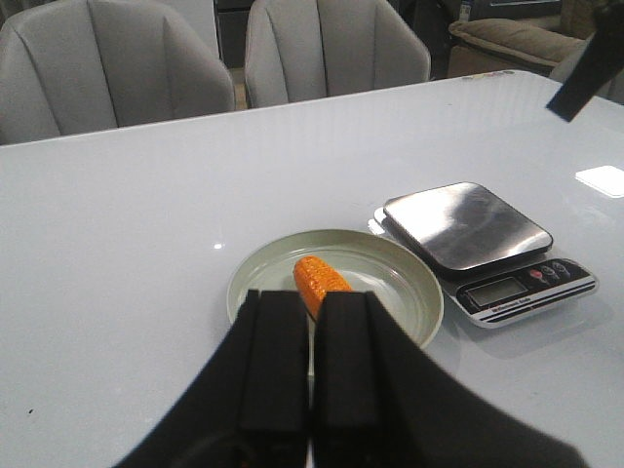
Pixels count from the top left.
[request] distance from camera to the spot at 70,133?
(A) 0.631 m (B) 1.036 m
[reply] (B) 1.036 m
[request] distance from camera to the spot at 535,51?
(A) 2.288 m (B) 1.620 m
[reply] (B) 1.620 m
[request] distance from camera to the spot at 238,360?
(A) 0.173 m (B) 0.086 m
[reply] (B) 0.086 m
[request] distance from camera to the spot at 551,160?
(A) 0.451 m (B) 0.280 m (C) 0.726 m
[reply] (C) 0.726 m
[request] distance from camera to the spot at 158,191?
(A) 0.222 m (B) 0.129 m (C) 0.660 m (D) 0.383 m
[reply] (C) 0.660 m
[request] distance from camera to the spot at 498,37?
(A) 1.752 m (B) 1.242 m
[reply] (A) 1.752 m
